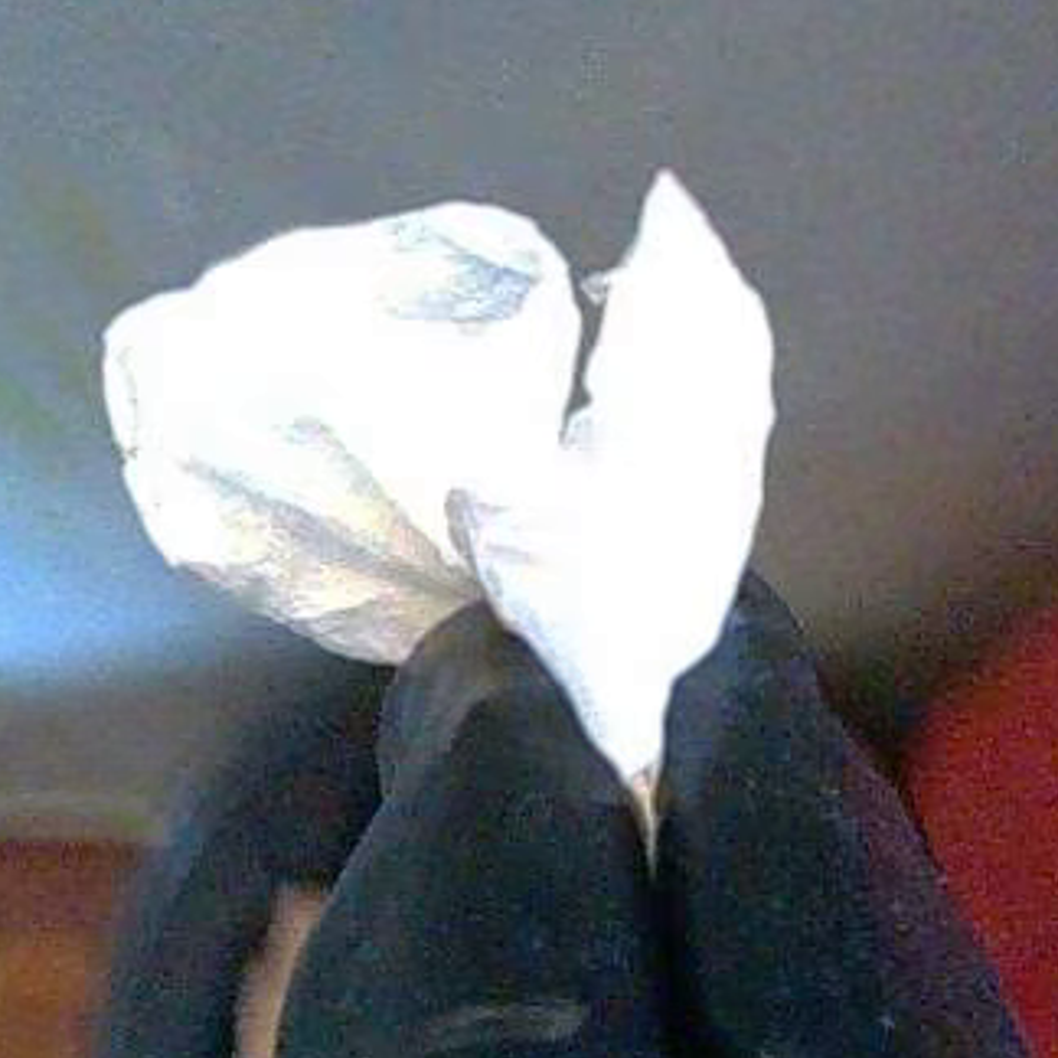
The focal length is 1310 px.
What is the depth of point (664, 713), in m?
0.07
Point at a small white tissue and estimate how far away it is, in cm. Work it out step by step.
Location: (354, 445)
Opposite edges: (337, 647), (531, 226)
Size in pixels = sqrt((531 - 337)^2 + (647 - 226)^2) = 464 px
Actual size ≈ 3.2 cm
Distance = focal length * actual size / size in pixels = 1310 * 3.2 / 464 = 9.0 cm
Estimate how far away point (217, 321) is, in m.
0.09
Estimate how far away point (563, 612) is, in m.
0.07
